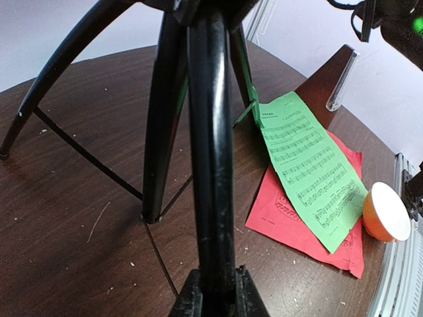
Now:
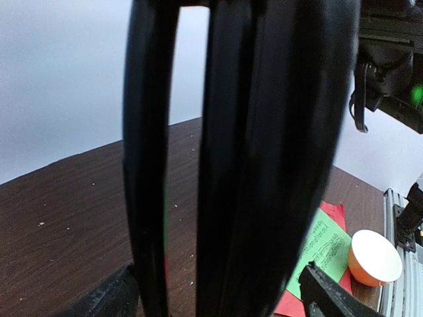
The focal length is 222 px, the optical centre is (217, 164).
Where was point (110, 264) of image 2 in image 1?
[121, 176]
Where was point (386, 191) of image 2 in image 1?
[397, 154]
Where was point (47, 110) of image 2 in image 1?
[61, 9]
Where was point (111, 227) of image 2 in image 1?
[124, 135]
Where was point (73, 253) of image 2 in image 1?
[78, 163]
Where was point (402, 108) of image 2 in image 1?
moved
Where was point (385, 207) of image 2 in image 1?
[395, 169]
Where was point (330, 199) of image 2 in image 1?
[349, 144]
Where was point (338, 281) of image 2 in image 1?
[351, 227]
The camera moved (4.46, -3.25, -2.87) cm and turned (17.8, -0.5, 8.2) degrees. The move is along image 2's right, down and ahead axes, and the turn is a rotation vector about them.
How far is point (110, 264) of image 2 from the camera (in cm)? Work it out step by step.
In image 1: (121, 176)
Lens distortion: too large to triangulate
Depth ≈ 27.2 cm
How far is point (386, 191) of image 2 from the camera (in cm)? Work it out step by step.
In image 1: (397, 154)
Lens distortion: too large to triangulate
Depth ≈ 61.6 cm
